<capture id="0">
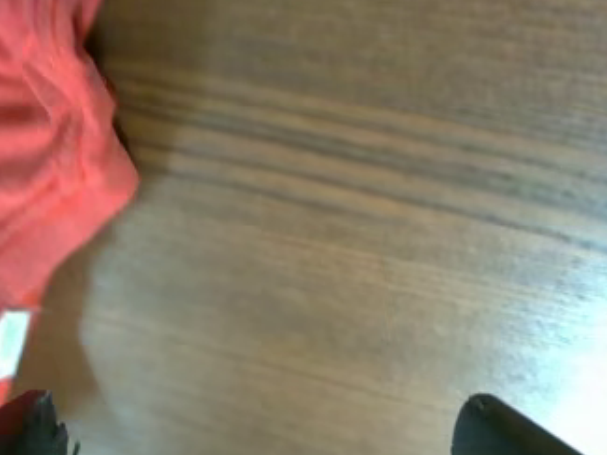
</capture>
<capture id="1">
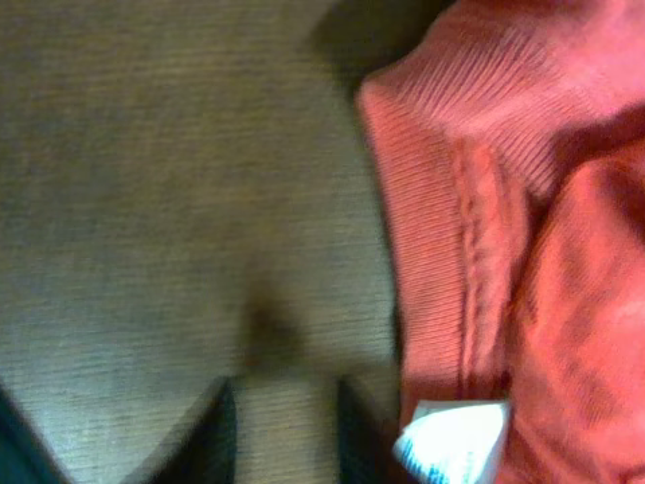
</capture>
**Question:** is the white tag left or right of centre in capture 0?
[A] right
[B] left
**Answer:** B

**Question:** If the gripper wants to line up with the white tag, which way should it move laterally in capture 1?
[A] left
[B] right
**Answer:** B

